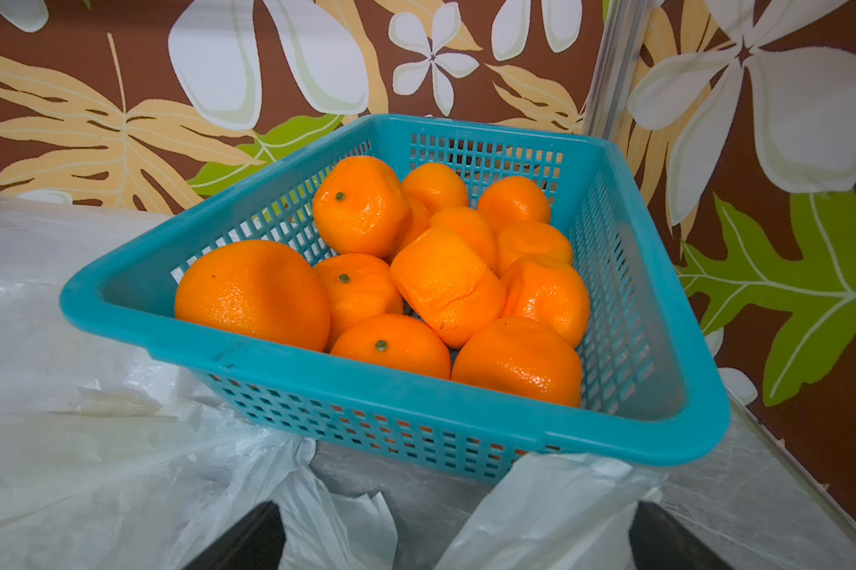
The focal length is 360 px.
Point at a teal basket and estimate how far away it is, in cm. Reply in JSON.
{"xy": [661, 424], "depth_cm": 11.4}
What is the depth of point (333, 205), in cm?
26.2
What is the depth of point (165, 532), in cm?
14.5
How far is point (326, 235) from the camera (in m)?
0.27
